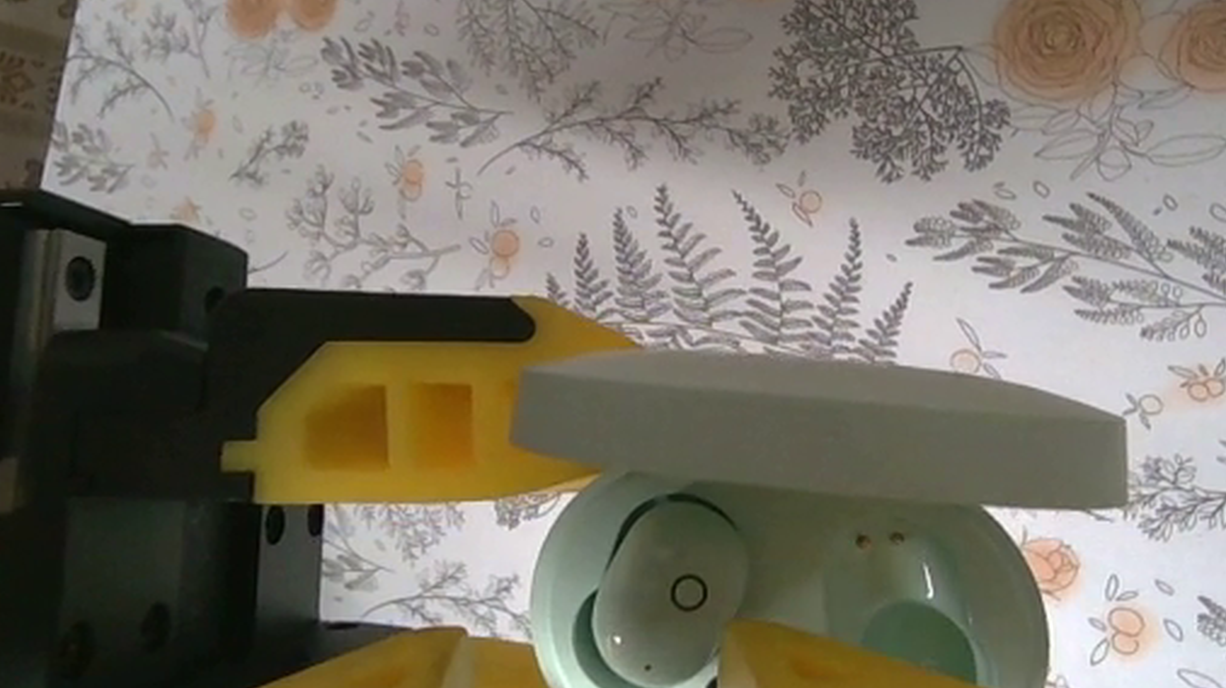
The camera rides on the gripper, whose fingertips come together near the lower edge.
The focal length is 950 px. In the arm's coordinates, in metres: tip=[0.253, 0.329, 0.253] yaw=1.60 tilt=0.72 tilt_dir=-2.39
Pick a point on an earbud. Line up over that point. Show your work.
Earbud: pixel (677, 580)
Spot straight below the gripper: (657, 633)
Gap right in the image ≈ 0.002 m
Gap up in the image ≈ 0.005 m
Image right, in the arm's axes = (cos(yaw), sin(yaw)) = (cos(1.60), sin(1.60)) = (-0.029, 1.000)
Image up, in the arm's axes = (-sin(yaw), cos(yaw)) = (-1.000, -0.029)
Move = gap right * image right + gap up * image up = 0.002 * (-0.029, 1.000) + 0.005 * (-1.000, -0.029) = (-0.005, 0.002) m
Target = tip + move = (0.253, 0.329) + (-0.005, 0.002) = (0.248, 0.331) m
Length of the move = sqrt((-0.005)^2 + 0.002^2) = 0.005 m
Lined up already (within 0.02 m)? 0.005 < 0.02, so yes
